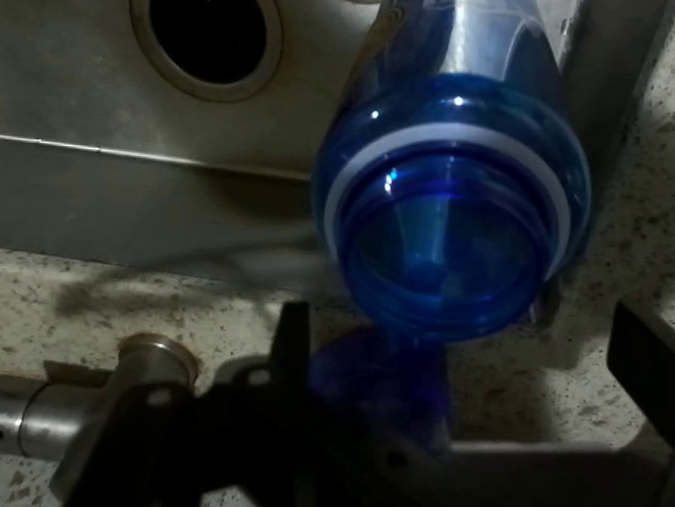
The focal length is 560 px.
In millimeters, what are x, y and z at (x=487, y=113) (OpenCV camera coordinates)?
(42, -40, 157)

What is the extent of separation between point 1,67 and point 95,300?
0.739ft

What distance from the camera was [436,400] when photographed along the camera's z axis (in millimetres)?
310

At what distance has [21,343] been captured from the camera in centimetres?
42.7

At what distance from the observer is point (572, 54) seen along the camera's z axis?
1.214 ft

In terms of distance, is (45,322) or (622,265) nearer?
(622,265)

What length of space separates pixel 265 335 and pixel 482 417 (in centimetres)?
16.7

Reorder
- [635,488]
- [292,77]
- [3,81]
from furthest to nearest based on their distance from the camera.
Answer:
[3,81]
[292,77]
[635,488]

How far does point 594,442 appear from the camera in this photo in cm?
40.8

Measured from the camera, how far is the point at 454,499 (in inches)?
2.87

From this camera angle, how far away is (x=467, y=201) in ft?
0.51

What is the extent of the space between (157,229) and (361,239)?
287 millimetres

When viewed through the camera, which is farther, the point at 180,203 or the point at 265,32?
the point at 180,203

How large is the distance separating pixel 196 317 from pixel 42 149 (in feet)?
0.78

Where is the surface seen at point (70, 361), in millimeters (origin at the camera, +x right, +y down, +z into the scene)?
(-203, 83, 431)

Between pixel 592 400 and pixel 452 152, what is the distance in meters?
0.28

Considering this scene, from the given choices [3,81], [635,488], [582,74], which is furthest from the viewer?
[3,81]

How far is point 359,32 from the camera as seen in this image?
0.40m

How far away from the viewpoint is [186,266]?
1.267ft

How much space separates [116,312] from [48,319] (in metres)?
0.06

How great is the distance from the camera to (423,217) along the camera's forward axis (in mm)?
159

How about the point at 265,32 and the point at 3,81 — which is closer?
the point at 265,32

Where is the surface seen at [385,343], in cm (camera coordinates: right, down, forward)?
(2.9, 5.5, 34.0)
